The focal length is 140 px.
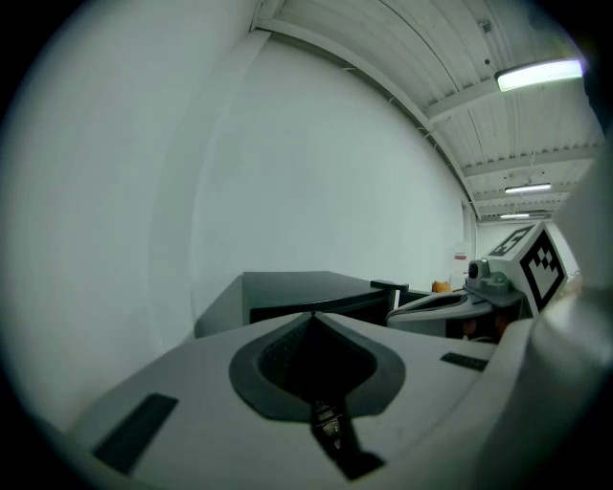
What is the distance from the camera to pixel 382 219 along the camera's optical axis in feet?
2.802

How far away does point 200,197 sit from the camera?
0.418 metres

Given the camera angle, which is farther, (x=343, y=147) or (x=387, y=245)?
(x=387, y=245)

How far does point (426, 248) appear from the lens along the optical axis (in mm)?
1172

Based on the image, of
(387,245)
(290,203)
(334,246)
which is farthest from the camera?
(387,245)

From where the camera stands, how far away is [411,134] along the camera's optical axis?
1181 mm

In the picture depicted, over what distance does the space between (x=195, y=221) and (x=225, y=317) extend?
1.193 ft

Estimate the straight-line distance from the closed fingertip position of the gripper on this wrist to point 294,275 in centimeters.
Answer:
41.3

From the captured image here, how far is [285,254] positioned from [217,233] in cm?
27.0

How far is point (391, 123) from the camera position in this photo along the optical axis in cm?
100.5

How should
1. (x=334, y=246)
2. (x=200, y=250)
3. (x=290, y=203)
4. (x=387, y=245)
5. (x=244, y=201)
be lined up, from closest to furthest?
(x=200, y=250), (x=244, y=201), (x=290, y=203), (x=334, y=246), (x=387, y=245)

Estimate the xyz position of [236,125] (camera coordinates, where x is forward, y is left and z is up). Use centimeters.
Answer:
(47.5, 30.5, 49.2)

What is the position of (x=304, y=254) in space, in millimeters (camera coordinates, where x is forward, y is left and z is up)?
(616, 18, -52)

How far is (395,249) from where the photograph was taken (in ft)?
3.002

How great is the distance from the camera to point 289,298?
262 mm

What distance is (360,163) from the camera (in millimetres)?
783

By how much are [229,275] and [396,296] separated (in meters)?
0.544

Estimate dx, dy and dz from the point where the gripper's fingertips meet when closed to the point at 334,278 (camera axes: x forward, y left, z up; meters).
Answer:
(0.388, -0.085, -0.075)

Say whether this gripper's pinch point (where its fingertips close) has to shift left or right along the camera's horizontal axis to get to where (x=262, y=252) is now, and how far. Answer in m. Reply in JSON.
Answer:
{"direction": "left", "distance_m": 0.183}

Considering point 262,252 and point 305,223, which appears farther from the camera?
point 305,223

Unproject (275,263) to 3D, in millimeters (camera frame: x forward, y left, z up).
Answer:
(561, 131, -86)

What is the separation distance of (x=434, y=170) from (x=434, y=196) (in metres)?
0.438

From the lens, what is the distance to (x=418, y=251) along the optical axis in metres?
1.085

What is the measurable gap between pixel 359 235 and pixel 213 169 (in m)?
0.744

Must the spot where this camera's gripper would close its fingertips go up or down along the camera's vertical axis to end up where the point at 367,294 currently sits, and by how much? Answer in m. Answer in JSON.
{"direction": "down", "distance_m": 0.068}

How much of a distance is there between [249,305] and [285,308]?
58mm

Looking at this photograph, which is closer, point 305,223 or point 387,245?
point 305,223
